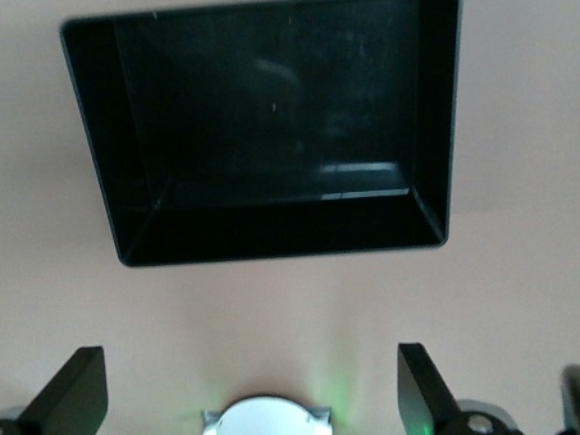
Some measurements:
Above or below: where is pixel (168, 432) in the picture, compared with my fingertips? Below
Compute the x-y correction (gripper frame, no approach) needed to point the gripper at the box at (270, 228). Left: 0.1 cm, down: 4.2 cm
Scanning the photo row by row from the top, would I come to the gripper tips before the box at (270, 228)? No
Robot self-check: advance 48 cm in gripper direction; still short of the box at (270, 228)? No
